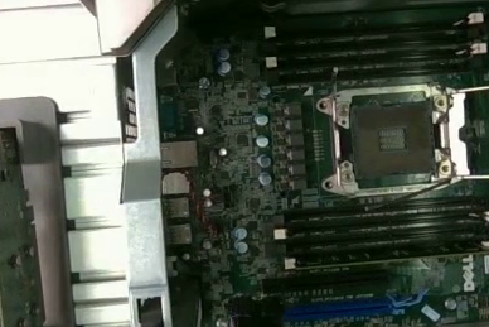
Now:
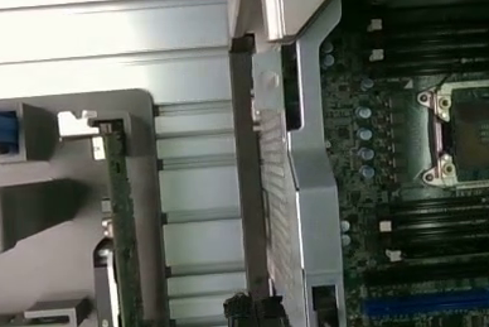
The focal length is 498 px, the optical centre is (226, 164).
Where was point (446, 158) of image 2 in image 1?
[346, 165]
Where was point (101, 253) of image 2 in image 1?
out of view
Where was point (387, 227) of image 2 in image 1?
[282, 235]
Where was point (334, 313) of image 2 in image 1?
[160, 326]
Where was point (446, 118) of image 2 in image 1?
[346, 125]
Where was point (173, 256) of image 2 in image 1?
[79, 263]
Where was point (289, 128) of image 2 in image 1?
[128, 139]
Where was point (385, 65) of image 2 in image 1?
[282, 72]
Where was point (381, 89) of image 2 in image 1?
[280, 96]
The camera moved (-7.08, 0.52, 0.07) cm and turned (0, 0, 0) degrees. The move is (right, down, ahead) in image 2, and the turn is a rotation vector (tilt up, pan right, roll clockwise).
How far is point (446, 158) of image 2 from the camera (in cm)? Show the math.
In image 1: (346, 165)
Lens distortion: small
With the camera's turn undone = (346, 165) rotated by (0, 0, 0) degrees = (346, 165)
Shift in x = 346 - 446 = -100 px
Pixels from centre = 346 - 226 = 120 px
Depth = (focal length · move right - pixels from centre · move ahead) / shift = (498 · (-7.08) - 120 · 0.07) / (-100) = (-3525.84 - 8.4) / (-100) = -3534.24 / (-100) = 35.3 cm
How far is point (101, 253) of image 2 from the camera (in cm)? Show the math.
In image 1: out of view, so can't triangulate
Estimated depth ≈ 29.0 cm
